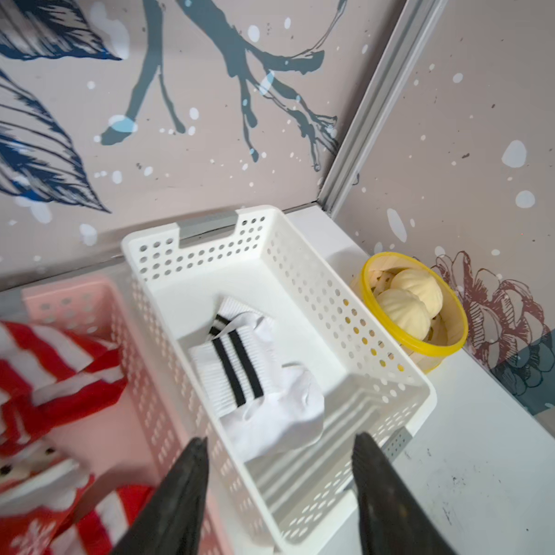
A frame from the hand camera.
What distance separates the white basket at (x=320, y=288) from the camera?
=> About 39.9 cm from the camera.
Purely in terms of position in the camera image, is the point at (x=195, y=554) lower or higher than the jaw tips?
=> In the camera image, the point at (x=195, y=554) appears lower than the jaw tips.
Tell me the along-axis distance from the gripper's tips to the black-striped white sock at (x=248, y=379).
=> Approx. 16.2 cm.
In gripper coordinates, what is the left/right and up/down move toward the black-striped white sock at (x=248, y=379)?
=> Move the gripper 2.8 cm to the left and 13.5 cm down.
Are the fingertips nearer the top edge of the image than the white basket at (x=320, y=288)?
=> No.
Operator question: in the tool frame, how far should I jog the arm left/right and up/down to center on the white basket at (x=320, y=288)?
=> The in-plane displacement from the gripper axis to the white basket at (x=320, y=288) amounts to 5.6 cm to the right and 11.1 cm down.
